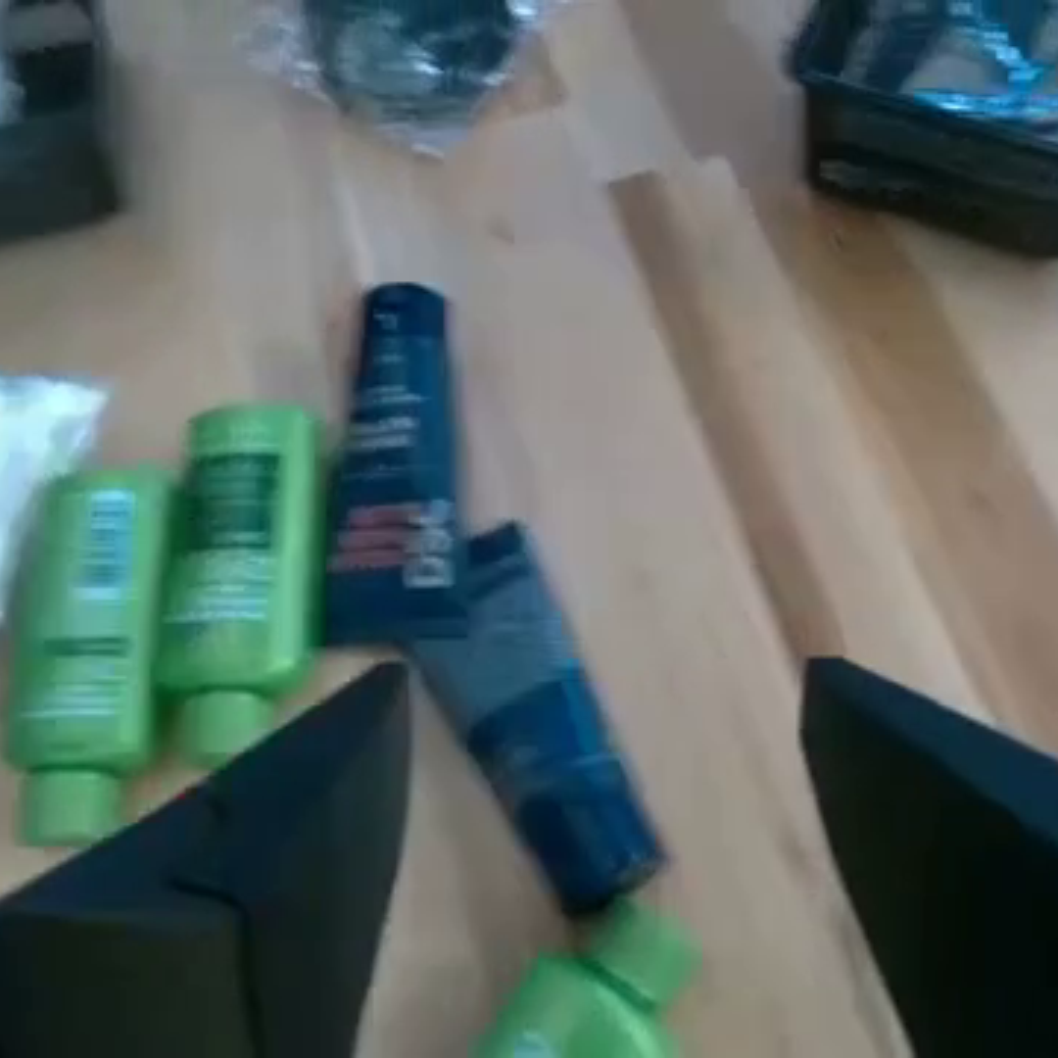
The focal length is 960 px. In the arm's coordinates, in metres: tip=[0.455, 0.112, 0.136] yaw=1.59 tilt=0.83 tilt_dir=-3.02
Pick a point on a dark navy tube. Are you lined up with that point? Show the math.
Dark navy tube: pixel (504, 677)
Spot straight below the gripper: (637, 845)
Error right in the picture ≈ -0.031 m
Error up in the picture ≈ 0.041 m
Picture right, in the arm's axes = (cos(yaw), sin(yaw)) = (cos(1.59), sin(1.59)) = (-0.019, 1.000)
Picture up, in the arm's axes = (-sin(yaw), cos(yaw)) = (-1.000, -0.019)
Move = error right × picture right + error up × picture up = -0.031 × (-0.019, 1.000) + 0.041 × (-1.000, -0.019) = (-0.040, -0.032) m
Target = tip + move = (0.455, 0.112) + (-0.040, -0.032) = (0.415, 0.080) m
Distance to move = √((-0.040)² + (-0.032)²) = 0.051 m
Lined up (within 0.02 m)? 0.051 ≥ 0.02, so no
